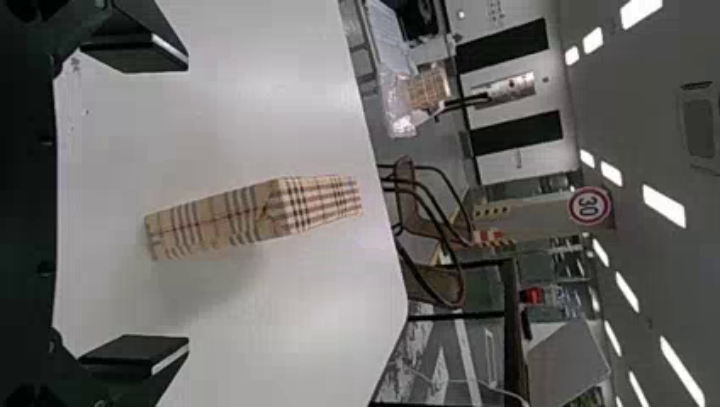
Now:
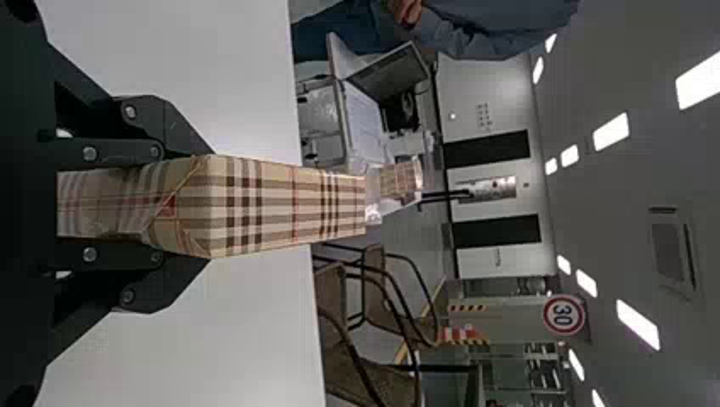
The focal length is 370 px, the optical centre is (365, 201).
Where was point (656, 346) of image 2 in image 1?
[682, 225]
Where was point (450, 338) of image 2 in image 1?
[479, 240]
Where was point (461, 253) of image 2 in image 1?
[481, 160]
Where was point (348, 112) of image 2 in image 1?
[372, 26]
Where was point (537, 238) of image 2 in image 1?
[559, 135]
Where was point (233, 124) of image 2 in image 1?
[304, 50]
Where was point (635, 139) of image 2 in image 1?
[669, 10]
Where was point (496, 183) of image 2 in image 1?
[513, 83]
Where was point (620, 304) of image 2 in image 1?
[646, 189]
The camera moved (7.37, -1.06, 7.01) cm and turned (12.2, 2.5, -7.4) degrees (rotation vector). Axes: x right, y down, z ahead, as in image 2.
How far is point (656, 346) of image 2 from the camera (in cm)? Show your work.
Match in image 1: (682, 225)
Lens distortion: small
With the camera's turn undone = (682, 225) rotated by (-12.2, -2.5, 7.4) degrees = (659, 345)
Parallax in x = 659 - 656 = 3 px, too small to triangulate
Estimated depth ≈ 393.4 cm
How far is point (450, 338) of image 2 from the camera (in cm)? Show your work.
Match in image 1: (479, 240)
Lens distortion: small
With the camera's turn undone = (479, 240) rotated by (-12.2, -2.5, 7.4) degrees = (455, 336)
Parallax in x = 455 - 450 = 5 px, too small to triangulate
Estimated depth ≈ 449.8 cm
